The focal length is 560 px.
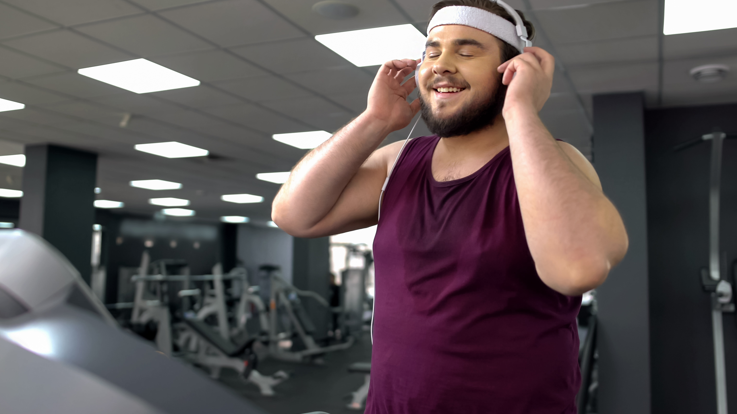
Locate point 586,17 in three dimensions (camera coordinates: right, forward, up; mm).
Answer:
(1109, 2817, 967)

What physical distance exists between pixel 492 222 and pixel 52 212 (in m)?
6.48

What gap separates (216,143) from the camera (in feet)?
19.5

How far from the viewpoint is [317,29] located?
10.1ft

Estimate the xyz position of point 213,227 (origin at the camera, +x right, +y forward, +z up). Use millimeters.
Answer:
(-4362, 15867, -577)

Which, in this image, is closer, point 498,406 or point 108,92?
point 498,406

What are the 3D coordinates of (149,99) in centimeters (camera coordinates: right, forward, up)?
(-170, 441, 84)

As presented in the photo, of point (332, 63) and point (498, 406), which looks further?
point (332, 63)

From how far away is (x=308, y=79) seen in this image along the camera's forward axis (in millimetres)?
3942

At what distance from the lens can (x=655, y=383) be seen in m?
4.07

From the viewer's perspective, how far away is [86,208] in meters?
6.57

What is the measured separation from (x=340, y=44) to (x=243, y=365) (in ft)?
11.3

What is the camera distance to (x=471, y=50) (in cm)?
82

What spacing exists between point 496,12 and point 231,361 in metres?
5.31

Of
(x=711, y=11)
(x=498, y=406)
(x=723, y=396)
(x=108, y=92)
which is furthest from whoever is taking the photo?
(x=108, y=92)

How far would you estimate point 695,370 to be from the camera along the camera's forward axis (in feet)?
13.1

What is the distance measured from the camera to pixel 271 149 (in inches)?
245

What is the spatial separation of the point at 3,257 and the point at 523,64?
0.65m

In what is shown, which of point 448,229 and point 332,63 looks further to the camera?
point 332,63

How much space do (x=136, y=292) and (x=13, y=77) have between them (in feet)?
12.5

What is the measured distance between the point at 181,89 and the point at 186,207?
832 centimetres

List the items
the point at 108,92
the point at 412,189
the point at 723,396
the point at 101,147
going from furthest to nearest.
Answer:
the point at 101,147 → the point at 108,92 → the point at 723,396 → the point at 412,189

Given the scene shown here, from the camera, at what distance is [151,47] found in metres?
3.38
